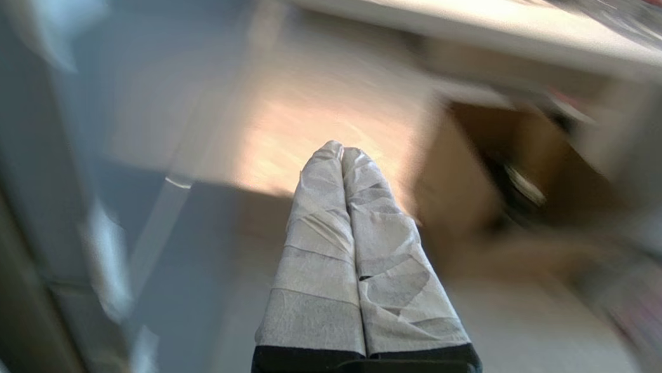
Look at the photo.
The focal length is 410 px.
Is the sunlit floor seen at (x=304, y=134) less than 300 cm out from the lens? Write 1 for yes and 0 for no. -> 1
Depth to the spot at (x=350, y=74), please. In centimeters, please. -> 232.6
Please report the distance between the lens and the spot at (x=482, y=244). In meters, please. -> 1.184
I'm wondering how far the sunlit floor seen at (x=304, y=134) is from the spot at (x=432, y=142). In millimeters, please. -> 639
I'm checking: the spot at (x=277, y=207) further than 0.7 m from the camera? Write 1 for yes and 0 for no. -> 1
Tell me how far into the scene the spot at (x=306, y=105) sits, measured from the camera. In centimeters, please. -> 202.9
